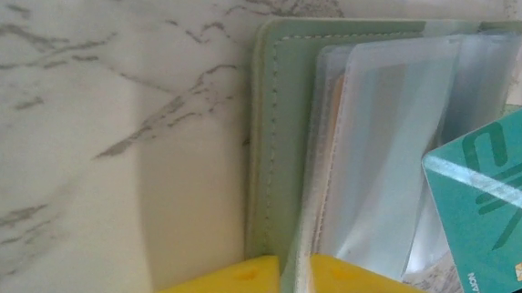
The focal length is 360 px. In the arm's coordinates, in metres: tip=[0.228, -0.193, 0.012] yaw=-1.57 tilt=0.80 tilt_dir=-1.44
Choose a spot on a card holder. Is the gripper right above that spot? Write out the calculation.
Card holder: pixel (281, 127)
Where the gripper would land: (292, 273)
Offset right in the picture ≈ -0.003 m
Offset up in the picture ≈ 0.042 m
Picture right, in the arm's axes = (cos(yaw), sin(yaw)) = (cos(-1.57), sin(-1.57)) = (0.001, -1.000)
Picture up, in the arm's axes = (-sin(yaw), cos(yaw)) = (1.000, 0.001)
Move = offset right × picture right + offset up × picture up = -0.003 × (0.001, -1.000) + 0.042 × (1.000, 0.001) = (0.042, 0.003) m
New position = tip + move = (0.228, -0.193) + (0.042, 0.003) = (0.270, -0.190) m
Length of the move = √(0.042² + 0.003²) = 0.042 m
Lined up (within 0.02 m)? 0.042 ≥ 0.02, so no
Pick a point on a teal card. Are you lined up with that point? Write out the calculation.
Teal card: pixel (509, 192)
Where the gripper would land: (292, 273)
Offset right in the picture ≈ 0.078 m
Offset up in the picture ≈ 0.006 m
Picture right, in the arm's axes = (cos(yaw), sin(yaw)) = (cos(-1.57), sin(-1.57)) = (0.001, -1.000)
Picture up, in the arm's axes = (-sin(yaw), cos(yaw)) = (1.000, 0.001)
Move = offset right × picture right + offset up × picture up = 0.078 × (0.001, -1.000) + 0.006 × (1.000, 0.001) = (0.006, -0.078) m
New position = tip + move = (0.228, -0.193) + (0.006, -0.078) = (0.234, -0.271) m
Length of the move = √(0.006² + (-0.078)²) = 0.078 m
Lined up (within 0.02 m)? 0.078 ≥ 0.02, so no
